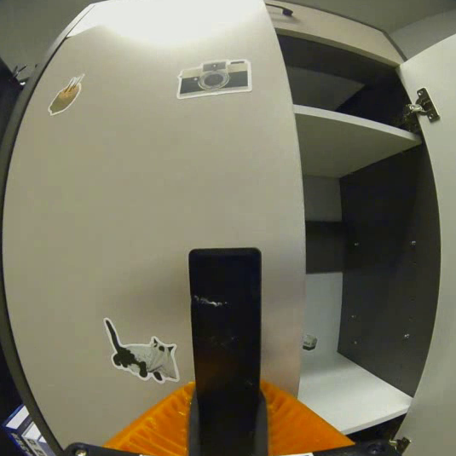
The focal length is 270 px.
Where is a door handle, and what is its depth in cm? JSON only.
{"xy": [225, 337], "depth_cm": 10.7}
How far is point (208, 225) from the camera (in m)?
0.151
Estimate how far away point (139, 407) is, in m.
0.167
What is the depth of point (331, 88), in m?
0.372
